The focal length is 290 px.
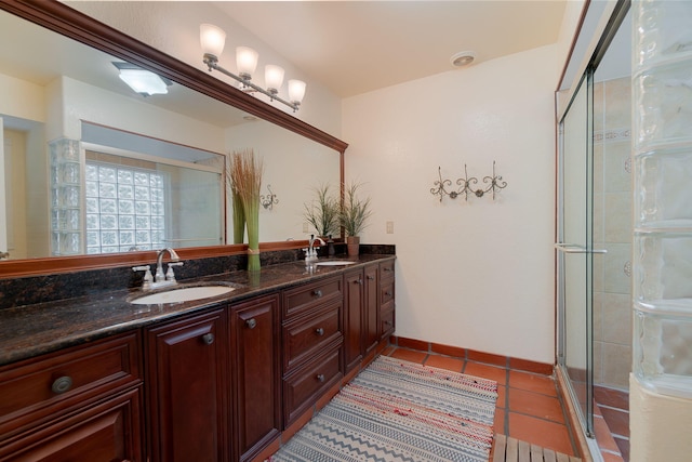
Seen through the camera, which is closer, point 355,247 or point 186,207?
point 186,207

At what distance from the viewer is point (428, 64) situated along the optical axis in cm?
230

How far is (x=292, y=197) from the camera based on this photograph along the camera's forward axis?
2322 millimetres

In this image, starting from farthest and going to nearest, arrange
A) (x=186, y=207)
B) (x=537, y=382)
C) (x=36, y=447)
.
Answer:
(x=537, y=382), (x=186, y=207), (x=36, y=447)

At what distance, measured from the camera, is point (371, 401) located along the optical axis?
1.81 metres

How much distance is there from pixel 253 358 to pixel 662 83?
1.56m

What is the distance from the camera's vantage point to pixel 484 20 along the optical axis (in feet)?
5.94

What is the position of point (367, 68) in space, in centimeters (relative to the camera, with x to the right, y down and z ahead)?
(17, -134, 236)

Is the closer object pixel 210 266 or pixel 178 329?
pixel 178 329

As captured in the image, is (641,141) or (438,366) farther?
(438,366)

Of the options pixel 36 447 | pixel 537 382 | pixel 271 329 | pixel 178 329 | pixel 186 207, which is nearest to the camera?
pixel 36 447

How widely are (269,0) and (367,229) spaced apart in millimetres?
1855

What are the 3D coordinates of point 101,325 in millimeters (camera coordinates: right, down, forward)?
(-683, 262, 798)

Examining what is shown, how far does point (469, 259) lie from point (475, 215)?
357 mm

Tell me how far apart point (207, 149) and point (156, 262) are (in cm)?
71

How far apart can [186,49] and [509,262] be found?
254cm

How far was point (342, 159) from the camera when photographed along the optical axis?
289 cm

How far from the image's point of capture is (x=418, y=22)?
1.82 meters

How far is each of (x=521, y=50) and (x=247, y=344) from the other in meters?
2.66

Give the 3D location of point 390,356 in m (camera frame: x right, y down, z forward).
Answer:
(0.39, 1.09, 2.48)

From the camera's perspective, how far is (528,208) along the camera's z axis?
2.15 metres

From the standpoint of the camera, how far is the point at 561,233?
1.99 metres

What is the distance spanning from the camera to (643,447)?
2.25 feet
